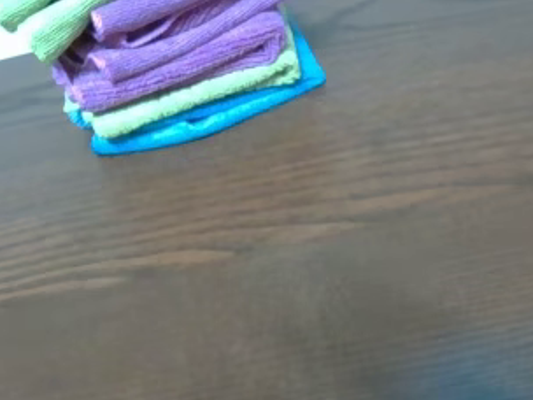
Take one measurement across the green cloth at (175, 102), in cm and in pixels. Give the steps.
True span ≈ 14.3 cm
Opposite edges: (100, 134), (296, 52)
Span in pixels = √((296 - 100)² + (134 - 52)²) = 212 px
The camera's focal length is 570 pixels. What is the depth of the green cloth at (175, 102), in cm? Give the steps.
Distance = focal length · true span / span in pixels = 570 · 14.3 / 212 = 38.4 cm
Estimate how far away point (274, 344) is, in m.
0.272
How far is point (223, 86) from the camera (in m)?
0.385
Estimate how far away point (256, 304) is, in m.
0.290
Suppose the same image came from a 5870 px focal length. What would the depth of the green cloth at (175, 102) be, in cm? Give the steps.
Distance = focal length · true span / span in pixels = 5870 · 14.3 / 212 = 395.9 cm
